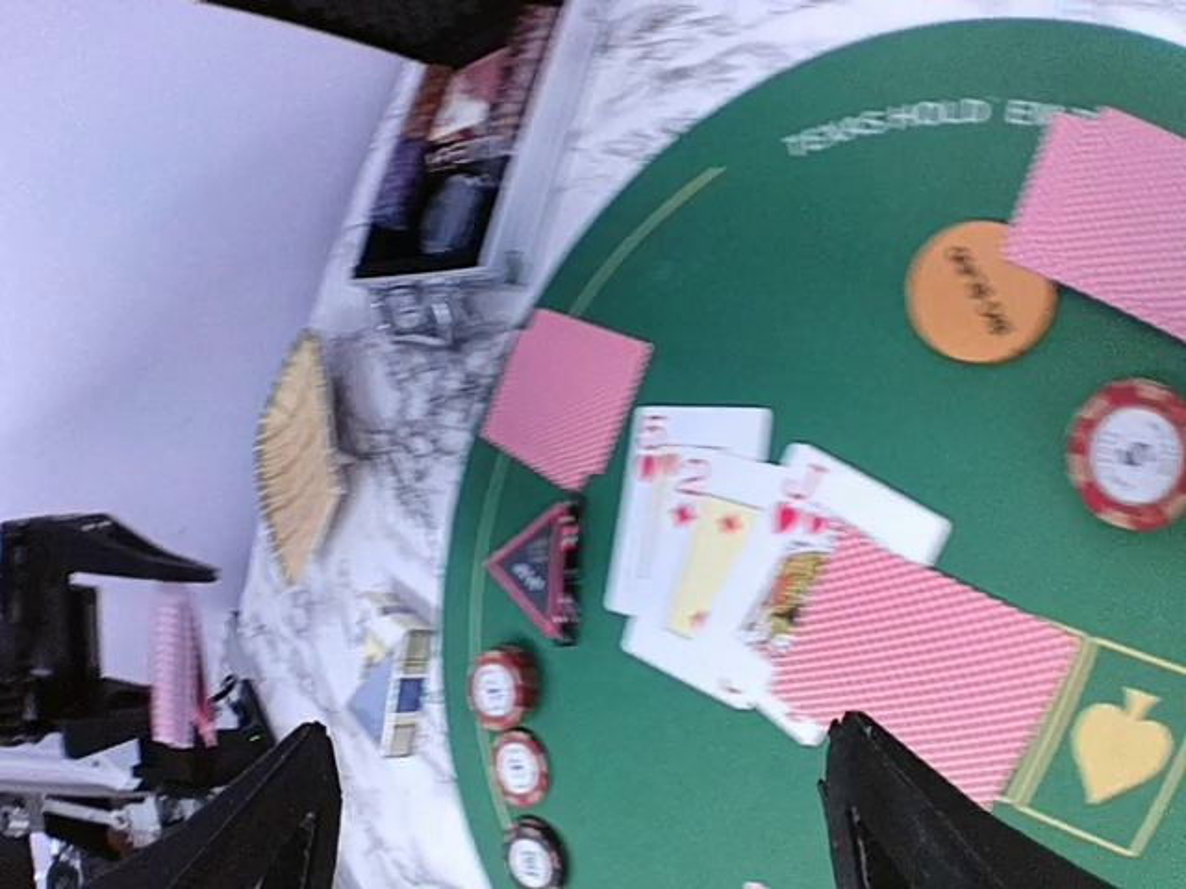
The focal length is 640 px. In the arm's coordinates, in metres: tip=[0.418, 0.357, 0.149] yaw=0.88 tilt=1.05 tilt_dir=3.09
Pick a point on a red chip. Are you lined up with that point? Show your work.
Red chip: at (1125, 445)
Going straight down, the gripper lands at: (875, 685)
Offset right in the picture ≈ 0.090 m
Offset up in the picture ≈ 0.058 m
Picture right, in the arm's axes = (cos(yaw), sin(yaw)) = (cos(0.88), sin(0.88)) = (0.637, 0.771)
Picture up, in the arm's axes = (-sin(yaw), cos(yaw)) = (-0.771, 0.637)
Move = offset right · picture right + offset up · picture up = 0.090 · (0.637, 0.771) + 0.058 · (-0.771, 0.637) = (0.013, 0.106) m
Goal = tip + move = (0.418, 0.357) + (0.013, 0.106) = (0.431, 0.463) m
Length of the move = √(0.013² + 0.106²) = 0.107 m
Lined up (within 0.02 m)? 0.107 ≥ 0.02, so no
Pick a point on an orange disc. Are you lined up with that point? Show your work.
Orange disc: at (983, 310)
Going straight down, the gripper lands at: (875, 685)
Offset right in the picture ≈ 0.056 m
Offset up in the picture ≈ 0.111 m
Picture right, in the arm's axes = (cos(yaw), sin(yaw)) = (cos(0.88), sin(0.88)) = (0.637, 0.771)
Picture up, in the arm's axes = (-sin(yaw), cos(yaw)) = (-0.771, 0.637)
Move = offset right · picture right + offset up · picture up = 0.056 · (0.637, 0.771) + 0.111 · (-0.771, 0.637) = (-0.050, 0.114) m
Goal = tip + move = (0.418, 0.357) + (-0.050, 0.114) = (0.368, 0.471) m
Length of the move = √((-0.050)² + 0.114²) = 0.124 m
Lined up (within 0.02 m)? 0.124 ≥ 0.02, so no
